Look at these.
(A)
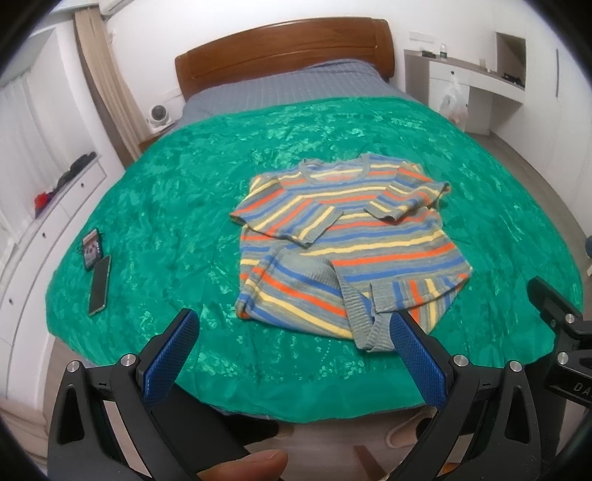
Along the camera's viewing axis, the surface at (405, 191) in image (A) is 41.9 centimetres out.
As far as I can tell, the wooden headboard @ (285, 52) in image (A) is 129.4 centimetres from the camera.
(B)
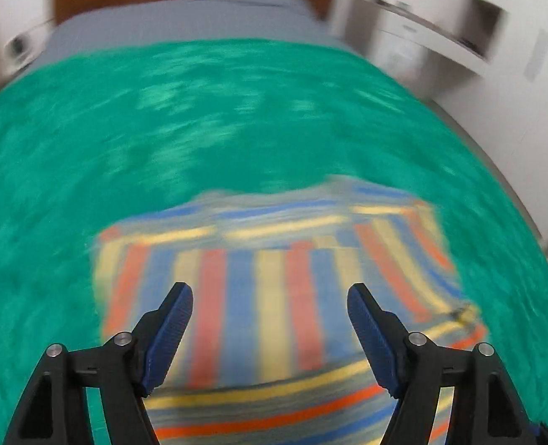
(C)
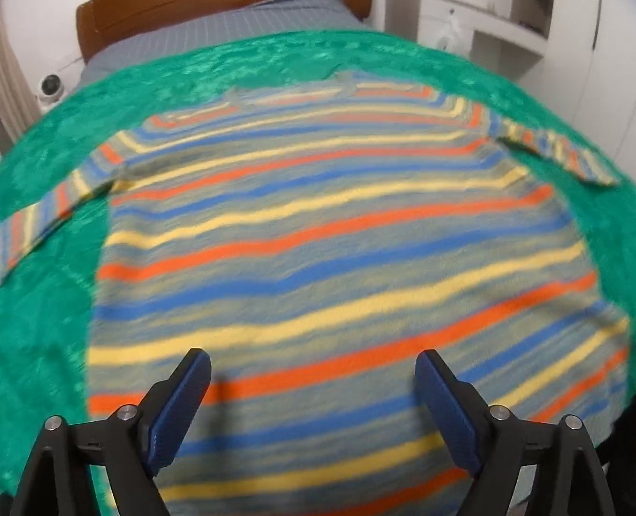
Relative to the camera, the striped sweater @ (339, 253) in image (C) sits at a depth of 16.6 centimetres.
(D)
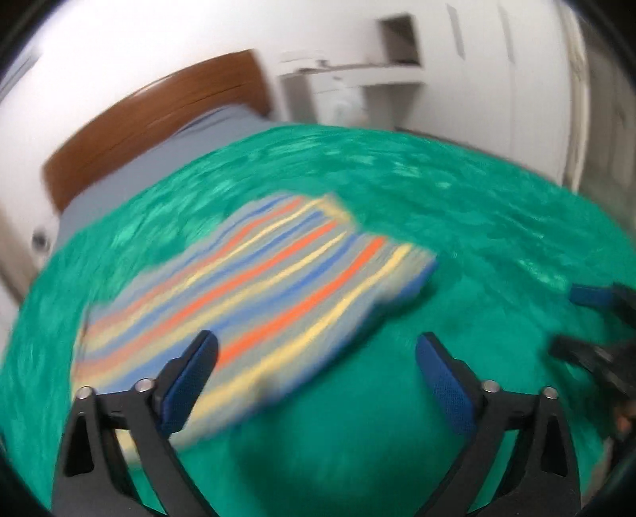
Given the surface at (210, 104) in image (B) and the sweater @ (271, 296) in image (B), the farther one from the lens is the surface at (210, 104) in image (B).
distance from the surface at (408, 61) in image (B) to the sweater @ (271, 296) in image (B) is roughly 170.1 centimetres
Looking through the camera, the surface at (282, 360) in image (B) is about 19.1 centimetres away.
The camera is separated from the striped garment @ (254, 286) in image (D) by 21.2 centimetres.
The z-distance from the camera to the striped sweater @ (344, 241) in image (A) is 35.9 centimetres.
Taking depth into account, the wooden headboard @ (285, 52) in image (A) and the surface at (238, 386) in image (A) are 197.5 centimetres apart.
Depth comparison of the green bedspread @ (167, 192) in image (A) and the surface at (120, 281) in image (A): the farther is the green bedspread @ (167, 192) in image (A).
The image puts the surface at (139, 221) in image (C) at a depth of 18.4 centimetres.
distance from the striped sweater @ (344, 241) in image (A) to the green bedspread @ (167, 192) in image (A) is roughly 51.9 centimetres
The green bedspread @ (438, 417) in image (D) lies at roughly 11.1 centimetres from the camera.
